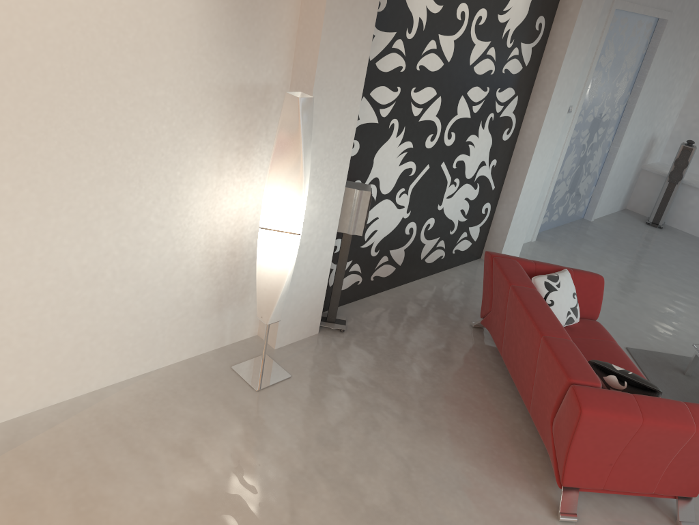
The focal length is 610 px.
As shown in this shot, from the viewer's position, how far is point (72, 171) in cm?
283

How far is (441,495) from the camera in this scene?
3238mm

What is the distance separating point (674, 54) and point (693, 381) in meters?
4.56

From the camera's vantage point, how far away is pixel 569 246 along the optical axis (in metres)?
6.90

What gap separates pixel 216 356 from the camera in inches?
156

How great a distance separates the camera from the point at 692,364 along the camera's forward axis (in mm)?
4735

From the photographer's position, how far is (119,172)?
118 inches

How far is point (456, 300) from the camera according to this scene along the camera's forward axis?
5245mm

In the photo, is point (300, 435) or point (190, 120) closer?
point (190, 120)

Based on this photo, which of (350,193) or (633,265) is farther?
(633,265)

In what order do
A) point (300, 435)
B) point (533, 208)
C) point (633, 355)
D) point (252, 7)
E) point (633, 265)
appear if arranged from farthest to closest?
point (633, 265) → point (533, 208) → point (633, 355) → point (300, 435) → point (252, 7)

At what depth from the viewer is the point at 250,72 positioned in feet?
10.7

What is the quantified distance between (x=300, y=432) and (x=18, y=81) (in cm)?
225

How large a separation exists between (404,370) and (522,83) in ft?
9.06

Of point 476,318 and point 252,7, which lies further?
point 476,318

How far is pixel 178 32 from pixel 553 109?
3.66 meters

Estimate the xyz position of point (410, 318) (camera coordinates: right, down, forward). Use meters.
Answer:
(0.49, 0.45, 4.83)

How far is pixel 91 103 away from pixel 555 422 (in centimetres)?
286

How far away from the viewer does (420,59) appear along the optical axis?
13.7ft

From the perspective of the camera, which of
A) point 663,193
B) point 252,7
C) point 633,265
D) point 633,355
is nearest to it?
point 252,7

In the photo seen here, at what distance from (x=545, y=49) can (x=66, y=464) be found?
15.7 feet

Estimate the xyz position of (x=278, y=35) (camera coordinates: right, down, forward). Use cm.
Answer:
(-38, -123, 329)

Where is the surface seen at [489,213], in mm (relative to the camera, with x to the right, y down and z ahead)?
(1360, -473, 5869)
